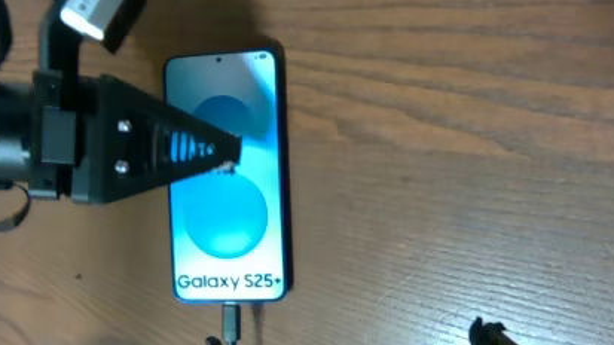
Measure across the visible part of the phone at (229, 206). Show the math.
Real span ≈ 15.6 cm
Edge pixels: (223, 54), (234, 301)
Span in pixels = √((234 - 223)² + (301 - 54)²) = 247 px
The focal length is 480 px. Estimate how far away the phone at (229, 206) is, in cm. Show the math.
Depth = focal length × real span / span in pixels = 480 × 15.6 / 247 = 30.3 cm
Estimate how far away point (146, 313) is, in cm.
39.3
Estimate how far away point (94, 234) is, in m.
0.430
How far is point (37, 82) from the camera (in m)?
0.229
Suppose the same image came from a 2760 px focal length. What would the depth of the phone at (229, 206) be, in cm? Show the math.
Depth = focal length × real span / span in pixels = 2760 × 15.6 / 247 = 174.3 cm
